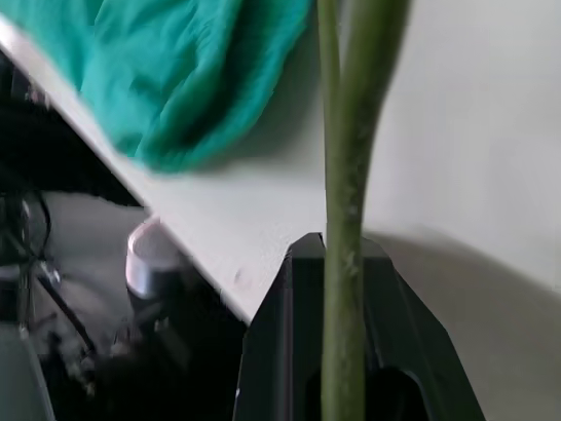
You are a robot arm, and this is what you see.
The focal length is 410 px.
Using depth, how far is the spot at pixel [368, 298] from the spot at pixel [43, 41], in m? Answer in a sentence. The distance separating the spot at pixel [368, 298] and the spot at pixel [43, 41] is roughly 0.216 metres.
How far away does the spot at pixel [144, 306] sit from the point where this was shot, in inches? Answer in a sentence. The camera sees the spot at pixel [144, 306] at a depth of 15.0 inches.
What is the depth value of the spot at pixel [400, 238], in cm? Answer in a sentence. The camera is separated from the spot at pixel [400, 238] by 10.0 centimetres.
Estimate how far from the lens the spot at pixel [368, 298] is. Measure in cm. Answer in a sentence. The range from the camera to the spot at pixel [368, 298] is 6.7 centimetres.
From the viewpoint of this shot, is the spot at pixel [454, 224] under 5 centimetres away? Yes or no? no
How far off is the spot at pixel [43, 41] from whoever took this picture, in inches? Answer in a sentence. Seen from the camera, the spot at pixel [43, 41] lies at a depth of 8.0 inches.
